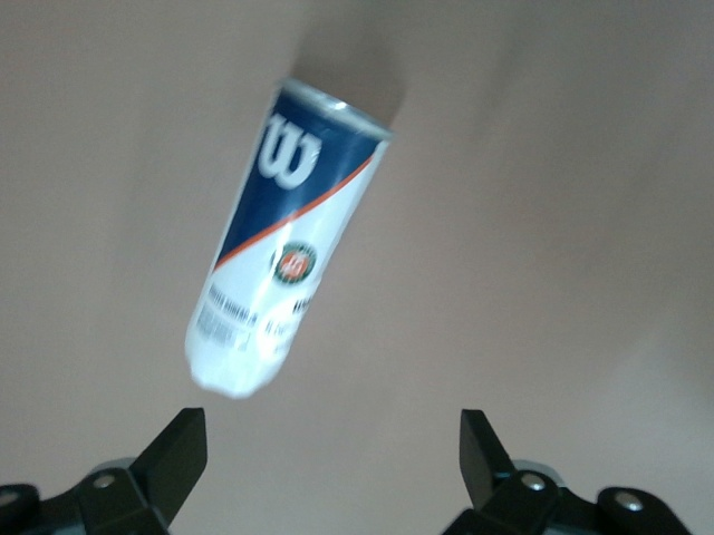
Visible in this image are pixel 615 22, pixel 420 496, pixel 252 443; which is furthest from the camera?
pixel 420 496

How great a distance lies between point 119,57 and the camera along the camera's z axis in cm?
27.4

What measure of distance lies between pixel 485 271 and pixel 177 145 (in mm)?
248

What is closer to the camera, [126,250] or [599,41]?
[599,41]

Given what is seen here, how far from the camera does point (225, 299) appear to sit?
0.894 ft

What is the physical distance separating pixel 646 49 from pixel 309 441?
16.19 inches

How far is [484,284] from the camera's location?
1.150 ft

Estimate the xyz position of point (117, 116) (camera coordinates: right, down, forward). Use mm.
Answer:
(-163, -105, 288)

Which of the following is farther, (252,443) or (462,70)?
(252,443)

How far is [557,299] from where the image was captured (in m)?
0.359

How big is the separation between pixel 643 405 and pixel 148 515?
1.503ft

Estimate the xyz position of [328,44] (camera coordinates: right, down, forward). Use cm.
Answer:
(-2.0, -14.7, 27.6)

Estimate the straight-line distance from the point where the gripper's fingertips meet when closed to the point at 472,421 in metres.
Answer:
0.054

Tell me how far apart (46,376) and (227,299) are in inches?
8.77

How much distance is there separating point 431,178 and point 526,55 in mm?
100

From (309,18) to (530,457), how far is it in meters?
0.433

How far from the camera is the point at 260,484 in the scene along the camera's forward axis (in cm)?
43.2

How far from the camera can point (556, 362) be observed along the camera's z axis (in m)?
0.386

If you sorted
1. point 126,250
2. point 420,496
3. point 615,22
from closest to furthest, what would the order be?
point 615,22 < point 126,250 < point 420,496

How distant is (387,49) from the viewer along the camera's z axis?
0.915 feet

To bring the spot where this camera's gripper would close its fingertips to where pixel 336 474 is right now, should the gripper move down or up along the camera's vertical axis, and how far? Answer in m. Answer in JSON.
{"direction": "down", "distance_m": 0.140}

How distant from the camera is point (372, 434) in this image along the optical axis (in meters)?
0.411

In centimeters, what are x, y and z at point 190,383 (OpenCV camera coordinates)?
(-15.0, 9.8, 37.9)

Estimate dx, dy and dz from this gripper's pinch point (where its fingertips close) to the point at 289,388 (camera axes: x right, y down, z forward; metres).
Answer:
(-0.053, 0.041, 0.221)

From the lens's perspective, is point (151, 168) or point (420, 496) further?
point (420, 496)

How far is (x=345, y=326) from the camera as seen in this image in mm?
362

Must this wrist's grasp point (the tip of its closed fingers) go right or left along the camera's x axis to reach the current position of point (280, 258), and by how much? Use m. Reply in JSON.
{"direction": "left", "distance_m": 0.037}
